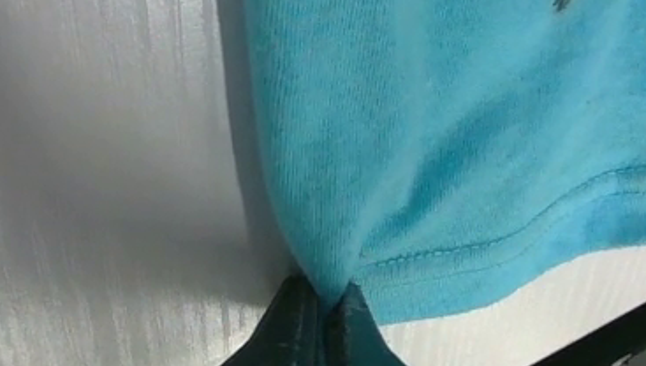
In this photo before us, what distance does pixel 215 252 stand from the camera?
0.133 m

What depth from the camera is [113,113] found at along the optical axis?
4.23 inches

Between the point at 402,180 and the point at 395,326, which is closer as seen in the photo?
the point at 402,180

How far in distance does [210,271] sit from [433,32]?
0.185 ft

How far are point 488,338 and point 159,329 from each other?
0.339ft

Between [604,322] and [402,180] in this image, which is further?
[604,322]

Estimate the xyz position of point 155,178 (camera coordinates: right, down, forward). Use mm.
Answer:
(-26, -1, 118)

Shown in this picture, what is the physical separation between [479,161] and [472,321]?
2.55 inches

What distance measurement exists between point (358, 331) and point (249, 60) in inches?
1.72

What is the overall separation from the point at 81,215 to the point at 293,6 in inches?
1.74

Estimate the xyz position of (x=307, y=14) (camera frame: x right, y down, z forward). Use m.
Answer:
(-0.002, -0.024, 0.111)

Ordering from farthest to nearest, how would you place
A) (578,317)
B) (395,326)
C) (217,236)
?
(578,317), (395,326), (217,236)

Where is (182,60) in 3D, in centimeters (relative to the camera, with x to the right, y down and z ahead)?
(-2.0, -1.7, 10.9)

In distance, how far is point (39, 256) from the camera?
0.114 m

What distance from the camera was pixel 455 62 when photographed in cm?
13.2

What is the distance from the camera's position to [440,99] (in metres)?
0.135

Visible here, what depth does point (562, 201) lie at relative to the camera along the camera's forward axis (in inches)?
6.51

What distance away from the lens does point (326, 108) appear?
121 mm

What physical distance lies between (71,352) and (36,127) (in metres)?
0.044

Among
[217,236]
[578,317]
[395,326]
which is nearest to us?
[217,236]

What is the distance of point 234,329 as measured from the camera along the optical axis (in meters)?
0.147

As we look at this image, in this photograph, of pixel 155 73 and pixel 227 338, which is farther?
pixel 227 338

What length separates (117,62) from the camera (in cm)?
10.4
